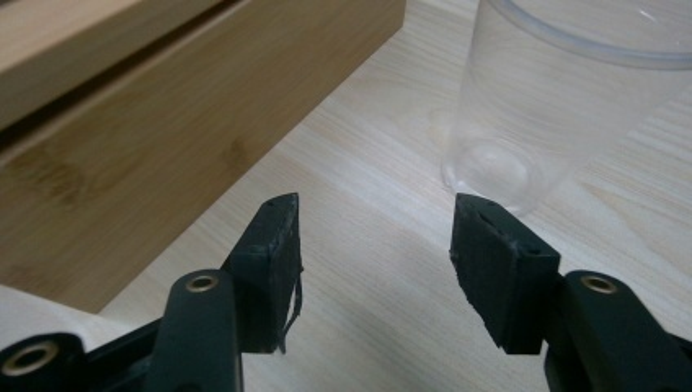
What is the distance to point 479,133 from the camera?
4.94 inches

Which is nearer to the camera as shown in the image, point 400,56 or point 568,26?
point 568,26

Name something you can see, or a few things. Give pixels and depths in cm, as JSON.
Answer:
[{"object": "box", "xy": [164, 123], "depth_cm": 11.9}, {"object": "cup", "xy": [563, 98], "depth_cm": 9.1}]

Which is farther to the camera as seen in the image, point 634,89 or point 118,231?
point 118,231

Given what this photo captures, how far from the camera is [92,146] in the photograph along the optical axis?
0.337 ft

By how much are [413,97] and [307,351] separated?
0.142 m

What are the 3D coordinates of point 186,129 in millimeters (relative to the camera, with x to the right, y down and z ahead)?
(-58, -24, 129)

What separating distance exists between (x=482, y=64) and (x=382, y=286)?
9.0cm

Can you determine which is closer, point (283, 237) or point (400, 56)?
point (283, 237)

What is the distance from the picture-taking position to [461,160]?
14.7 cm

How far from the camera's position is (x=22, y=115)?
0.084m

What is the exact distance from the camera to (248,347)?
7.3cm

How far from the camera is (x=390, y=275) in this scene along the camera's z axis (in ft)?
0.484

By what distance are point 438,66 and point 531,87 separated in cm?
12.8

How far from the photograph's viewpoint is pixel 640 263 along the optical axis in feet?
0.491

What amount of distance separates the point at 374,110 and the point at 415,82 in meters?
0.033

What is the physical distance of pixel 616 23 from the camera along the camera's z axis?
0.112m

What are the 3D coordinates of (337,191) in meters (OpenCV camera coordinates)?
(-0.004, -0.002, 0.168)
